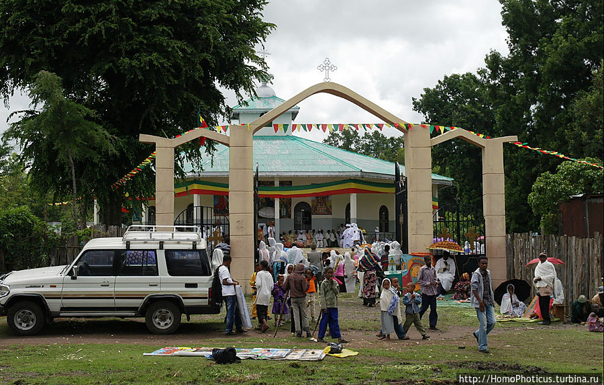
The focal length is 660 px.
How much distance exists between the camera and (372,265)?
18.9 m

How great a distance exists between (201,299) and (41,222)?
291 inches

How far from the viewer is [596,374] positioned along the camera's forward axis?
9094 millimetres

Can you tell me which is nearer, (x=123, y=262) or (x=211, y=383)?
(x=211, y=383)

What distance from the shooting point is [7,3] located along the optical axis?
75.9 feet

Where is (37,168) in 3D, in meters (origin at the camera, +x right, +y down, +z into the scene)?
(-9.64, -0.88, 24.14)

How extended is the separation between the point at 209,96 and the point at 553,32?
69.8 ft

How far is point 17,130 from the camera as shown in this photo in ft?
70.4

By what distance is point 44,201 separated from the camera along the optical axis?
31.3m

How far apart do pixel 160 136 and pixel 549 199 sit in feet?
52.8

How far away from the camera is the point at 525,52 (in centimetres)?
3778

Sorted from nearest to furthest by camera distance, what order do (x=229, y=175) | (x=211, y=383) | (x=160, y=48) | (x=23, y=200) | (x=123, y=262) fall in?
1. (x=211, y=383)
2. (x=123, y=262)
3. (x=229, y=175)
4. (x=160, y=48)
5. (x=23, y=200)

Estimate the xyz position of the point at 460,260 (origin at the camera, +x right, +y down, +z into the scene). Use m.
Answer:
(5.13, 2.19, 21.42)

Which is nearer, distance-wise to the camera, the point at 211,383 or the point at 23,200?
the point at 211,383

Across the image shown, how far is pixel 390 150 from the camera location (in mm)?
73188

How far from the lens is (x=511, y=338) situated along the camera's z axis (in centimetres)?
1323

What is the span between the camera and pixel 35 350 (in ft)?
38.6

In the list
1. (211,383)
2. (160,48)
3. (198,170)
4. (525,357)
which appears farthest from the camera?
(198,170)

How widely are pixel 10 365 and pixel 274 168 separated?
26.8 metres

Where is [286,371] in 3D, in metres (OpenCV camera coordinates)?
(-0.24, 2.70, 9.98)

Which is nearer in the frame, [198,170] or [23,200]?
[198,170]

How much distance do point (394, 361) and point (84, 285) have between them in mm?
6428

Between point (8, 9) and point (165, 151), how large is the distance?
9.12m
